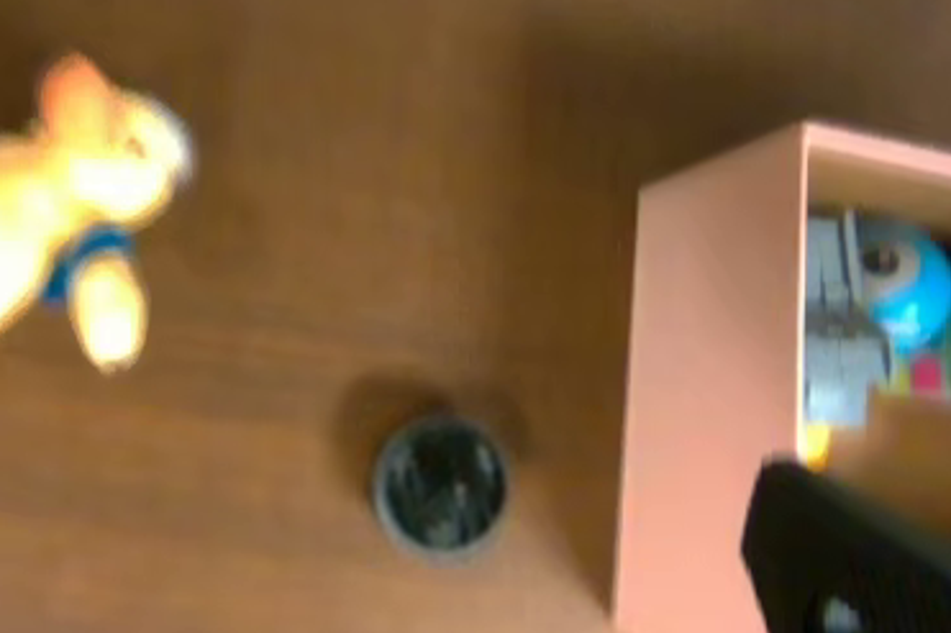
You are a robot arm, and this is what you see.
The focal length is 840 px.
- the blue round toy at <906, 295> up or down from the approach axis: down
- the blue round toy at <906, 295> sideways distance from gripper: 218 mm to the right
